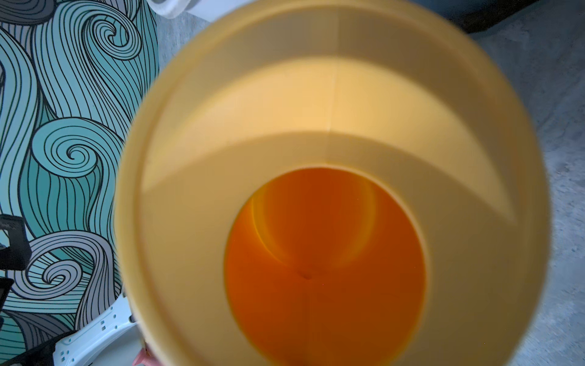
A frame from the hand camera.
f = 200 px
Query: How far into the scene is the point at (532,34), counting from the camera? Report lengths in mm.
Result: Its depth is about 138 millimeters.
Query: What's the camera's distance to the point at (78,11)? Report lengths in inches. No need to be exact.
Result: About 17 inches.
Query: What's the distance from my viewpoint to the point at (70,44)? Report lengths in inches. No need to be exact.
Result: Depth: 18 inches.
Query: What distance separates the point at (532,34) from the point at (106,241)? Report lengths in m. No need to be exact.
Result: 0.83 meters or so.
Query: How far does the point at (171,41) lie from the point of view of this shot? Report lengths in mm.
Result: The point at (171,41) sits about 482 millimeters away.
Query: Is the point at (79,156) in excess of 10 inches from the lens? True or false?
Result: true
